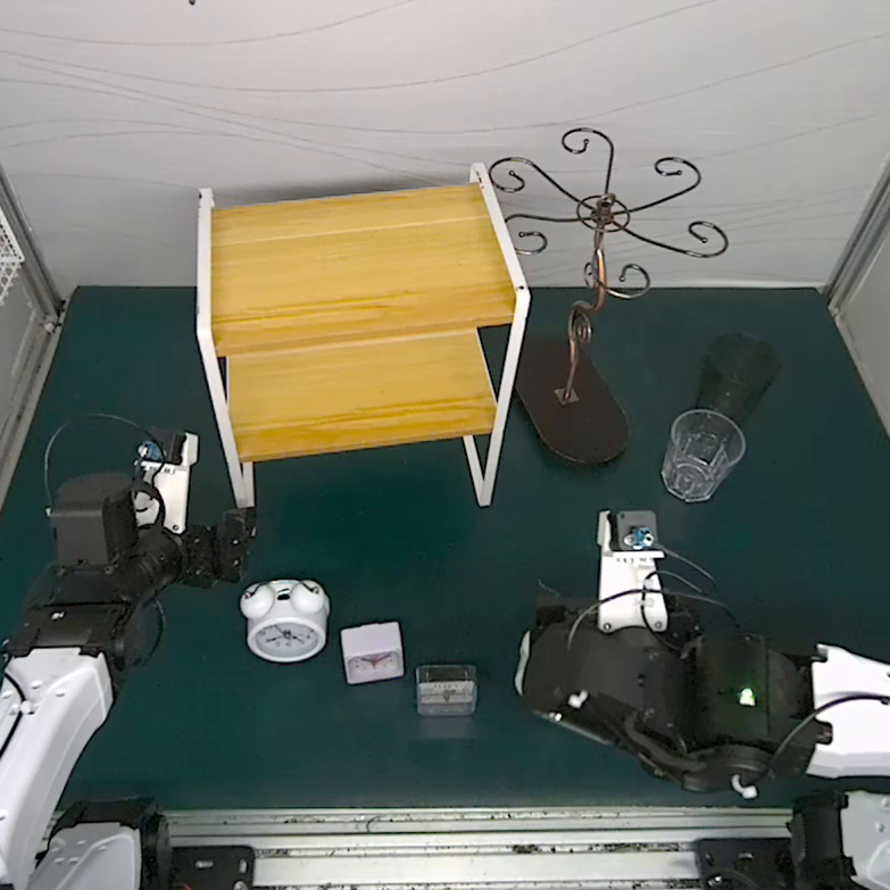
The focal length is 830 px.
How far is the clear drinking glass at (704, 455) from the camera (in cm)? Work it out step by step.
Physical span ≈ 11.3 cm
Edge pixels: (694, 501), (713, 409)
Span in the image = √((713 - 694)² + (501 - 409)²) = 94 px
Depth = focal length × physical span / span in the image = 830 × 11.3 / 94 = 99.8 cm
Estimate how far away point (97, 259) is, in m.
1.205
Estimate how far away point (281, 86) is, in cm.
100.7
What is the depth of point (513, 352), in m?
0.797
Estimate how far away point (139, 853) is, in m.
0.641
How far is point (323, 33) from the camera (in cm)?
95.8
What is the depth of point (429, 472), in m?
1.039
